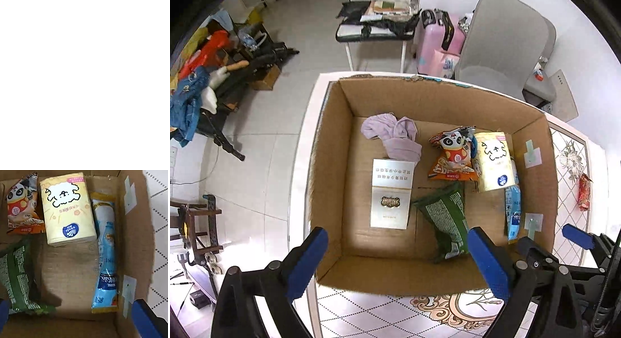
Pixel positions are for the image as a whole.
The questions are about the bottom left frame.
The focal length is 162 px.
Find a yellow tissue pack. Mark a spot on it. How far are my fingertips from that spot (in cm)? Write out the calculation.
Where the fingertips would meet: pixel (70, 300), depth: about 12.9 cm
Yellow tissue pack: pixel (68, 208), depth: about 20.5 cm
Forward = object depth - fingertip depth = 20.5 - 12.9 = 7.6 cm
Right of the fingertips: about -0.2 cm
Down from the fingertips: about -9.7 cm
Total distance = sqrt(forward^2 + right^2 + down^2) = sqrt(7.6^2 + (-0.2)^2 + (-9.7)^2) = 12.3 cm
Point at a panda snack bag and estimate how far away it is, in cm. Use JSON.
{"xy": [23, 206], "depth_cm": 21.7}
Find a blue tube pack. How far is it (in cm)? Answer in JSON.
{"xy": [107, 250], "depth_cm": 21.9}
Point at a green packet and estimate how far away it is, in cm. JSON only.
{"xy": [18, 277], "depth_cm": 21.3}
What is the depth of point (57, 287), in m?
0.26
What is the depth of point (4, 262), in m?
0.23
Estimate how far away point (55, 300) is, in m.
0.25
